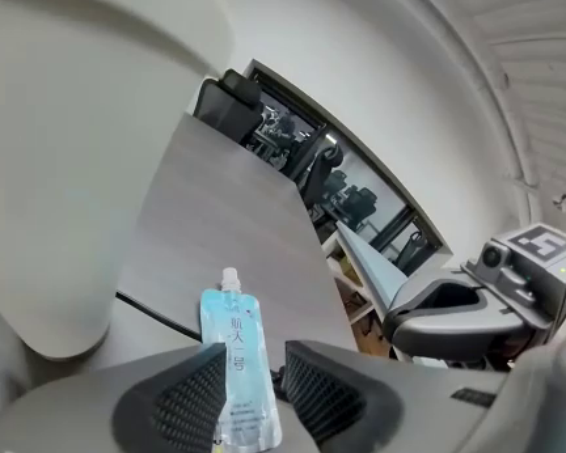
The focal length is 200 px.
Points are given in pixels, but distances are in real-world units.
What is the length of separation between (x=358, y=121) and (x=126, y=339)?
2.110 m

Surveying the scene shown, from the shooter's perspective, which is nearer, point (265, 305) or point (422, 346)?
point (422, 346)

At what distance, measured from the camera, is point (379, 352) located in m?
1.834

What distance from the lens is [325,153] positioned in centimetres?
153.3

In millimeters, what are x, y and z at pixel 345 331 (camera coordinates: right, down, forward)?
(112, 179, 312)

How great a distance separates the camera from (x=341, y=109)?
167.4 centimetres

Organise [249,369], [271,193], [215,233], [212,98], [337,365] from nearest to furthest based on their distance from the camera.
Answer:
[337,365]
[249,369]
[215,233]
[271,193]
[212,98]

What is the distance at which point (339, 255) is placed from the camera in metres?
2.591

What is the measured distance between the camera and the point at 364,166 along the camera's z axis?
2.275 m

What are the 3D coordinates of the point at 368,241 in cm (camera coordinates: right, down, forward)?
(123.3, 20.3, 278.3)

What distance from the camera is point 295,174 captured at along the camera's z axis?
2.166m

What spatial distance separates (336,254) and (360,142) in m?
1.392

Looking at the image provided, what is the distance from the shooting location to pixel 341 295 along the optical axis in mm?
2218

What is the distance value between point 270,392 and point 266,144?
7.274 feet

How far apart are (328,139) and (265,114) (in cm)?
70.6

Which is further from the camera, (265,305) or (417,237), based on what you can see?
(417,237)

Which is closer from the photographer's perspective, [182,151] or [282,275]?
[282,275]

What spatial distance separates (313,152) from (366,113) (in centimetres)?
65.1

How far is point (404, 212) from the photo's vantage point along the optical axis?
2.605m

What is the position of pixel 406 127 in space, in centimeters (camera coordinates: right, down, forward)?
(124.9, -99.0, 176.5)

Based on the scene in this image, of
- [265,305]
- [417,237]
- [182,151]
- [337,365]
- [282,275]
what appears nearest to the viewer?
[337,365]

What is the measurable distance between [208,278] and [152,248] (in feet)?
0.235

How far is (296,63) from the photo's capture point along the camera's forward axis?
1.467 metres
